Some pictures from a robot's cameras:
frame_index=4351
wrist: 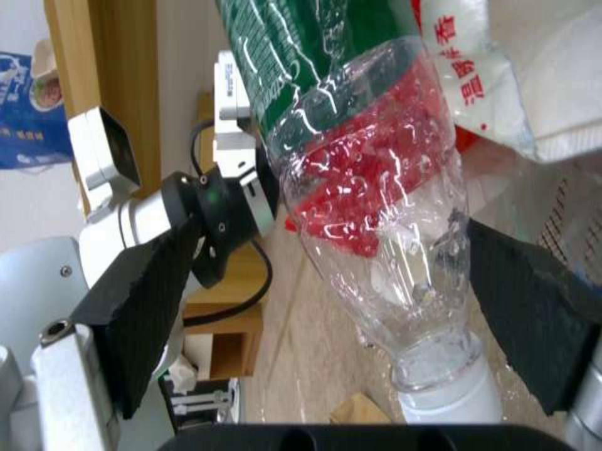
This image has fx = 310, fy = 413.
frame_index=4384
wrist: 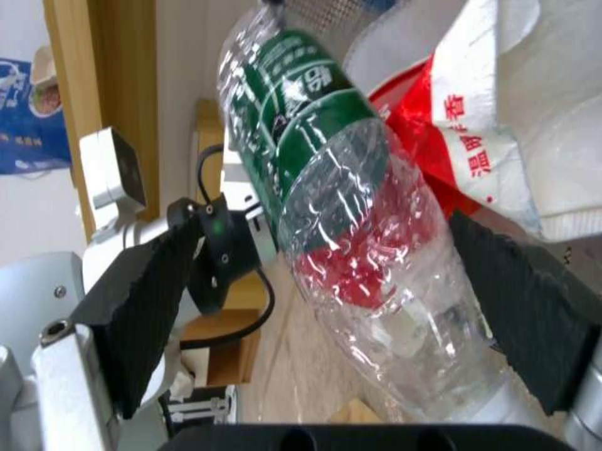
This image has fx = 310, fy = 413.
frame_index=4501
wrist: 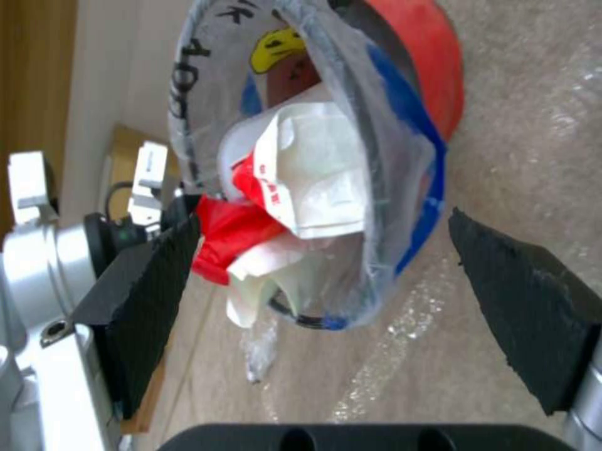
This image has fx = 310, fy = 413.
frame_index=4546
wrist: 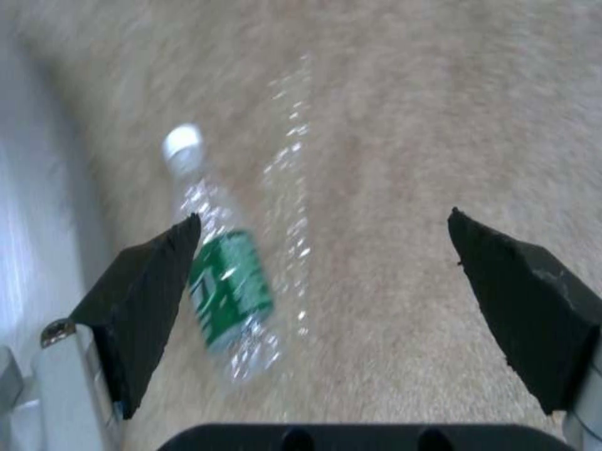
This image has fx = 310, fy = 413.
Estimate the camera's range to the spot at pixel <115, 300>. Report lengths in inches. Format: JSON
{"result_in": 3.3}
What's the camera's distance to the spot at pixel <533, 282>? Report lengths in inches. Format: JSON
{"result_in": 3.3}
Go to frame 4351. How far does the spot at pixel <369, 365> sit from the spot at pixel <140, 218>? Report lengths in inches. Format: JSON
{"result_in": 23.7}
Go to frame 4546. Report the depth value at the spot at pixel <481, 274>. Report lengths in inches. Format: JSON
{"result_in": 4.1}
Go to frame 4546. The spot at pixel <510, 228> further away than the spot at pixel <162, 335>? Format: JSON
{"result": true}
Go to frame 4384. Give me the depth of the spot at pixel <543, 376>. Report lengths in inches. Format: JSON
{"result_in": 3.2}
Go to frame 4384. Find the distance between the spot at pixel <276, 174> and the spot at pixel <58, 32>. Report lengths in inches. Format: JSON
{"result_in": 35.2}
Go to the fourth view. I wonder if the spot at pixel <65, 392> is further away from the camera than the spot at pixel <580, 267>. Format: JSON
{"result": false}
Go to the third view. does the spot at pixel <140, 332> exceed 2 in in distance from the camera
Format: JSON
{"result": true}
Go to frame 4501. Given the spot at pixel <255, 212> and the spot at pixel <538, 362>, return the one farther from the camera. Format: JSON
{"result": "spot at pixel <255, 212>"}
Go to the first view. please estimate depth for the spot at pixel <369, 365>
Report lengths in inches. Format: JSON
{"result_in": 27.6}
